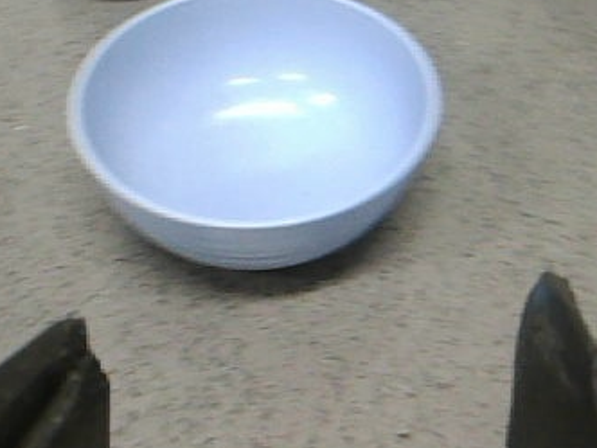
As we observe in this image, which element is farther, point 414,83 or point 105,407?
point 414,83

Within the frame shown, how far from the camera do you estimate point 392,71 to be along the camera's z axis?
350 millimetres

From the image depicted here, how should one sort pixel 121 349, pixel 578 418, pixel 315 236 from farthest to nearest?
pixel 121 349 > pixel 315 236 > pixel 578 418

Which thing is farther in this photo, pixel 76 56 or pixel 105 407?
pixel 76 56

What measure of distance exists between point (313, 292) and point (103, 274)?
0.080m

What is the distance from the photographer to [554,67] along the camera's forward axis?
418mm

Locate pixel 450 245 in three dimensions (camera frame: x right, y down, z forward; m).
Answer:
(0.060, 0.009, 0.349)

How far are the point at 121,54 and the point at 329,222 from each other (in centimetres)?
12.0

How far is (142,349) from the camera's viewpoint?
318mm

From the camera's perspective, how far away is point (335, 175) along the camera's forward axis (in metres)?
0.362

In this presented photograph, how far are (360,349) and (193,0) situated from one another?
6.24 inches

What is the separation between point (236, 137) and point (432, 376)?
13.4cm

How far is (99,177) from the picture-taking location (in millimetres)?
298

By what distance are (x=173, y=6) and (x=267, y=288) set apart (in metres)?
0.122

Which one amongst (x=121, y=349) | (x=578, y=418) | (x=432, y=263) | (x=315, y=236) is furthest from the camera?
(x=432, y=263)

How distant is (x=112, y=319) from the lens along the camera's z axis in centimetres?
32.7

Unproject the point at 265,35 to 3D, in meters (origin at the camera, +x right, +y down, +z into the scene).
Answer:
(-0.014, -0.081, 0.376)

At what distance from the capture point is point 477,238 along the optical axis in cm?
35.1

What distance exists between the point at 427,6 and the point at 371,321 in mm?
199

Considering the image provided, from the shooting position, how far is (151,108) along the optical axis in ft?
1.195

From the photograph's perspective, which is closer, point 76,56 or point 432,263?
point 432,263

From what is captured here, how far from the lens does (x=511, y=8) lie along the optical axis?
45.1cm

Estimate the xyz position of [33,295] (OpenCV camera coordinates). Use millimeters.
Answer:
(-98, 26, 334)
